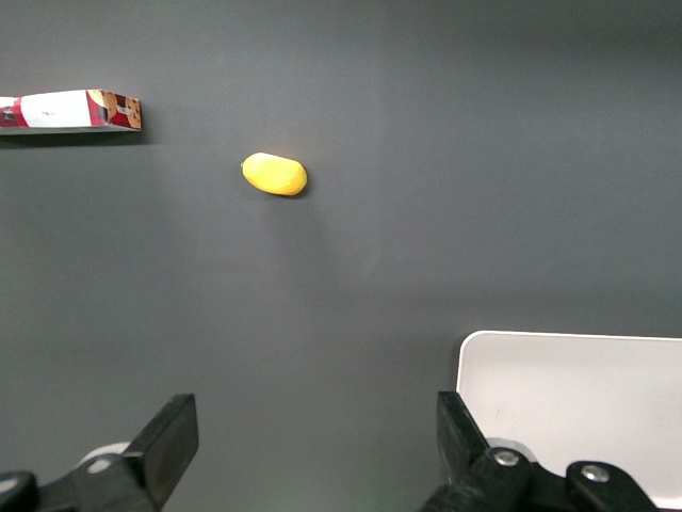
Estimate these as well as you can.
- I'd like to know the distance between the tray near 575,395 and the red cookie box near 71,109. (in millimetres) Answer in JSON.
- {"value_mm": 776}
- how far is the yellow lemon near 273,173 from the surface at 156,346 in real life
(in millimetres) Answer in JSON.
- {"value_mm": 319}
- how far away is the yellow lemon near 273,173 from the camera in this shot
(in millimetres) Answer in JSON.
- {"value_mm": 537}
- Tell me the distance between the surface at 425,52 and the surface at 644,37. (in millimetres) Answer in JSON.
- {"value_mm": 276}
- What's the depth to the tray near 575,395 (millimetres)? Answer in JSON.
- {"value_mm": 611}
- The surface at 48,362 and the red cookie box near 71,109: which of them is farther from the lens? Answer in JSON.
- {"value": "surface at 48,362"}
